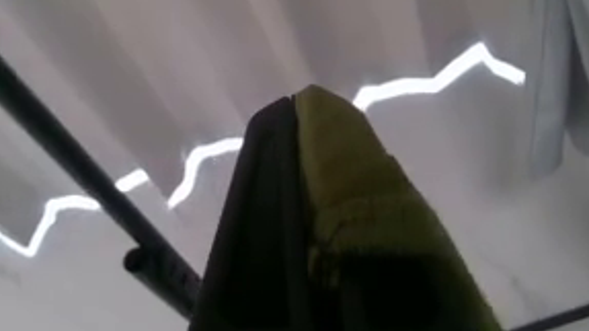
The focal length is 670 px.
Operator: How far into the scene is the surface at (189, 216), counting from the camera? (in metres) Digits only.
Robot: 1.48
Operator: Find out if the surface at (56, 184) is farther than 2.4 m from the camera
Robot: No
Operator: Is the surface at (575, 77) or is the surface at (115, 64) the farther one from the camera?
Robot: surface at (115, 64)
Operator: Find the distance between the surface at (210, 52) and the camera. (in metres) Digits only.
Robot: 1.28
Operator: How far does the camera sit from the surface at (159, 17)? (in metres) Digits only.
Robot: 1.18
